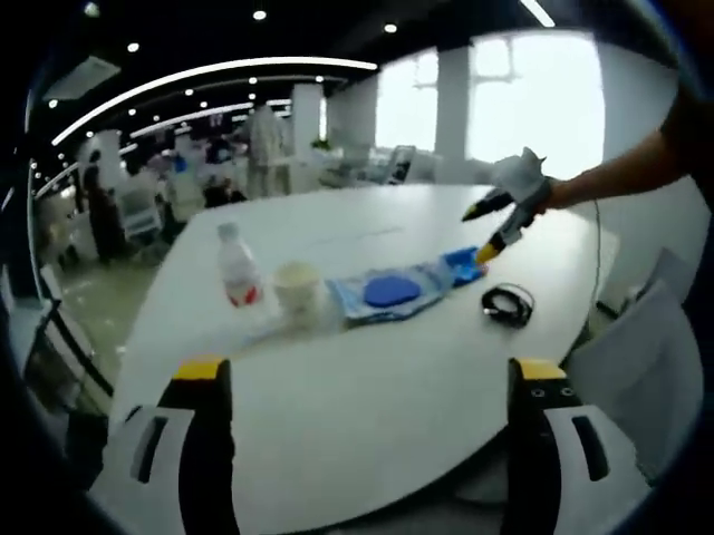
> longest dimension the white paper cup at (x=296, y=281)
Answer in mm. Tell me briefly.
The object referred to as the white paper cup at (x=296, y=281) is roughly 96 millimeters long.
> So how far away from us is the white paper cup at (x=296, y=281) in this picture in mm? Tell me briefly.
The white paper cup at (x=296, y=281) lies at roughly 315 millimeters from the camera.
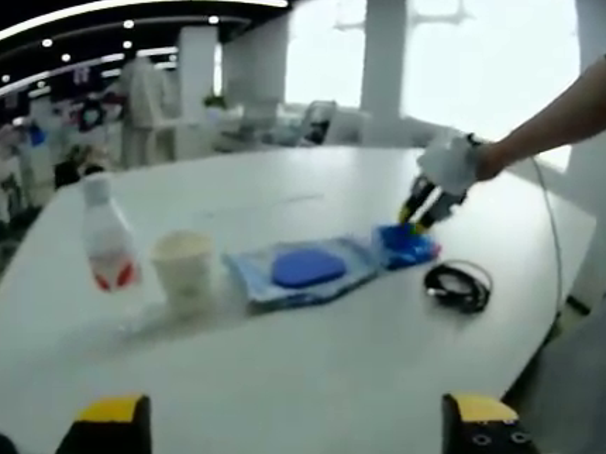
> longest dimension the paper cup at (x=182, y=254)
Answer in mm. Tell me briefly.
The object referred to as the paper cup at (x=182, y=254) is roughly 97 millimeters long.
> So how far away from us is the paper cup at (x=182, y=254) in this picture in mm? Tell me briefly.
The paper cup at (x=182, y=254) lies at roughly 303 millimeters from the camera.
